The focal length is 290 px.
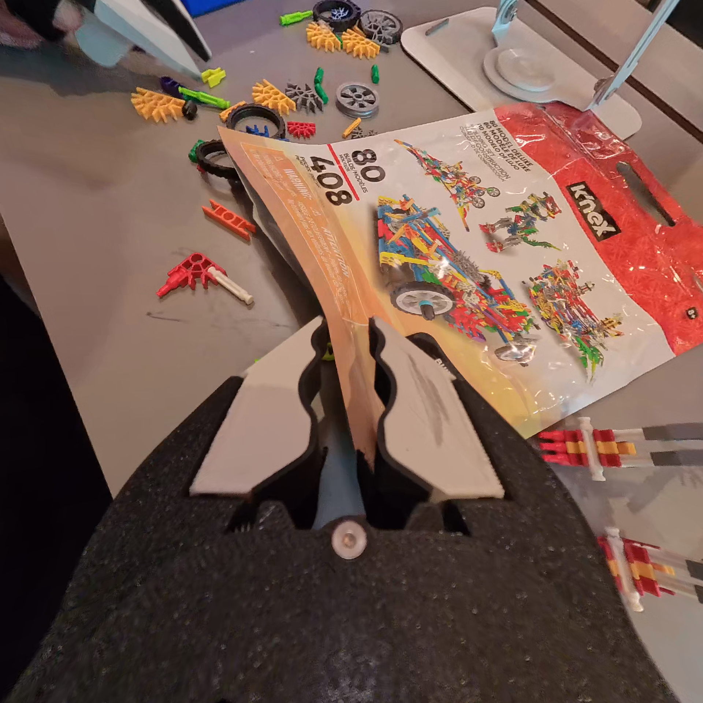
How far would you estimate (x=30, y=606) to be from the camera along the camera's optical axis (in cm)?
14.8

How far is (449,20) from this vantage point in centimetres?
32.3

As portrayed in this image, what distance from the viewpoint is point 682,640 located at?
0.489 feet

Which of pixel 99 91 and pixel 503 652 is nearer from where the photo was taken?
pixel 503 652

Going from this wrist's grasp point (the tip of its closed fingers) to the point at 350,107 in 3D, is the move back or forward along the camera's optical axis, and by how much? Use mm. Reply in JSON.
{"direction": "forward", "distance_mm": 97}

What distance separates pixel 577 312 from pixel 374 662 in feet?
0.79

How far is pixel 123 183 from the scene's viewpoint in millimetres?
203

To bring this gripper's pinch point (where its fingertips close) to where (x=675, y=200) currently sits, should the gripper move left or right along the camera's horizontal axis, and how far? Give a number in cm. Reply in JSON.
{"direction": "right", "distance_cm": 28.4}

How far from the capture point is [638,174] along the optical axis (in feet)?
0.87

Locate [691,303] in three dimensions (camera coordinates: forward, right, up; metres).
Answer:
(0.222, 0.256, 0.036)

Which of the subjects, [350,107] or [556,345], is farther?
[350,107]

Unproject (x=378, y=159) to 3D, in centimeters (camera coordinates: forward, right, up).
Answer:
(23.2, 2.1, 15.2)

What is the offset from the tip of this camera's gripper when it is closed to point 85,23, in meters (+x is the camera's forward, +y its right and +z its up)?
(0.046, -0.179, 0.206)

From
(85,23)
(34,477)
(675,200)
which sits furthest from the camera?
(675,200)

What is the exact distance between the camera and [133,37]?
0.653 feet

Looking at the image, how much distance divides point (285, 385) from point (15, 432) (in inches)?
7.08

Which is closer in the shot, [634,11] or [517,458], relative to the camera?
[517,458]

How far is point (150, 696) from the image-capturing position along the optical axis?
0.04 m

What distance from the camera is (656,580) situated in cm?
13.5

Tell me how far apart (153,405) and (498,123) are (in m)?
0.35

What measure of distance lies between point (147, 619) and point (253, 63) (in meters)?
0.38

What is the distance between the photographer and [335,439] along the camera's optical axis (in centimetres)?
16.4

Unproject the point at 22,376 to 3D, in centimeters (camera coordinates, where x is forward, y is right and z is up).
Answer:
(17.2, -19.2, -1.5)

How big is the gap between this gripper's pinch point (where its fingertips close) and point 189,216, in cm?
14.4

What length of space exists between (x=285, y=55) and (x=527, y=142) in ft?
0.77

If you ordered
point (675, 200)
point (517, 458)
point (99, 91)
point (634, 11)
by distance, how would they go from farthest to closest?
1. point (634, 11)
2. point (675, 200)
3. point (99, 91)
4. point (517, 458)

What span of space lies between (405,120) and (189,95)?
0.18 metres
